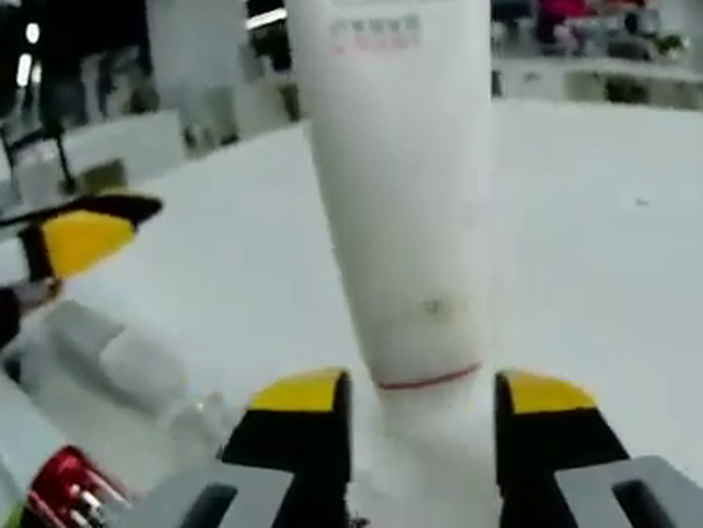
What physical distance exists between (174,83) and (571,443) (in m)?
4.70

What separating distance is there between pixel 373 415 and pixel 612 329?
0.12 m

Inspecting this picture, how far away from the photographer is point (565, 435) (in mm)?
70

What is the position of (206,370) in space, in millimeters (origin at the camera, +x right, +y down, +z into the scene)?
(-80, 59, 201)

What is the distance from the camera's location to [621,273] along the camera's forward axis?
20.1 cm

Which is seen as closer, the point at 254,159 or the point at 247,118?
the point at 254,159

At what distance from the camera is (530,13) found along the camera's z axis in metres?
3.54

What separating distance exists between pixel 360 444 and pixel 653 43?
4.85 metres

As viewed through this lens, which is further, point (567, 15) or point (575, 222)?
point (567, 15)

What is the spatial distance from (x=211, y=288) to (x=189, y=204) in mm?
228

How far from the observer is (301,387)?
10.2 centimetres

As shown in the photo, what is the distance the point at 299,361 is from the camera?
0.651 feet

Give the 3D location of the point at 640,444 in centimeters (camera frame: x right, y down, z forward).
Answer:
(10.3, 7.6, 11.0)

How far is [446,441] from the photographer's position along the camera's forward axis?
142mm

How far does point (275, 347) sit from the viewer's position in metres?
0.21

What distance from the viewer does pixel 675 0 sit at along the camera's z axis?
96.01 inches

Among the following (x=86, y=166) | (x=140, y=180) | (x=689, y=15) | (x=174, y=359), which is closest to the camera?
(x=174, y=359)

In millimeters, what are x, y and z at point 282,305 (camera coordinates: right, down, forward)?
(-44, 26, 246)

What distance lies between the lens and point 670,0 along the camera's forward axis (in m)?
2.48

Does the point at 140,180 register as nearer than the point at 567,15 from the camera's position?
Yes

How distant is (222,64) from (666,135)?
4.52 metres

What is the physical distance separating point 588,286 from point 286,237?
0.23 meters

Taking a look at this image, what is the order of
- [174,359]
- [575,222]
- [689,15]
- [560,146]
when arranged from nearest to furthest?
[174,359]
[575,222]
[560,146]
[689,15]
